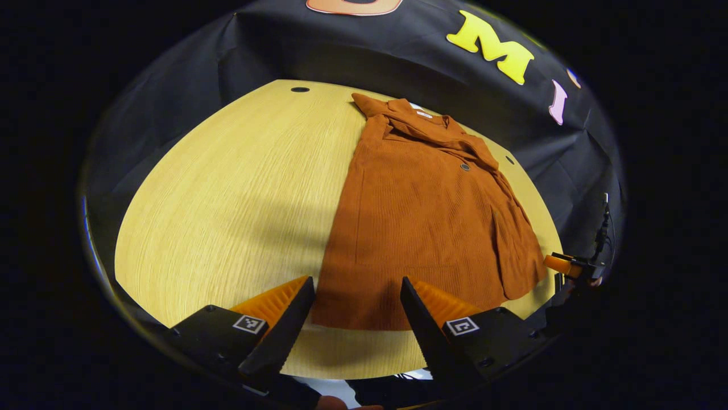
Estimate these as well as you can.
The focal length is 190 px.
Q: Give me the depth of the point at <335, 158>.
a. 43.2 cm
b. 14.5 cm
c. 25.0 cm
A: c
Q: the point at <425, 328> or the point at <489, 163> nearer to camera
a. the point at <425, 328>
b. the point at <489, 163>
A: a
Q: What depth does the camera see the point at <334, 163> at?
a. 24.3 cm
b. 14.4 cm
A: a
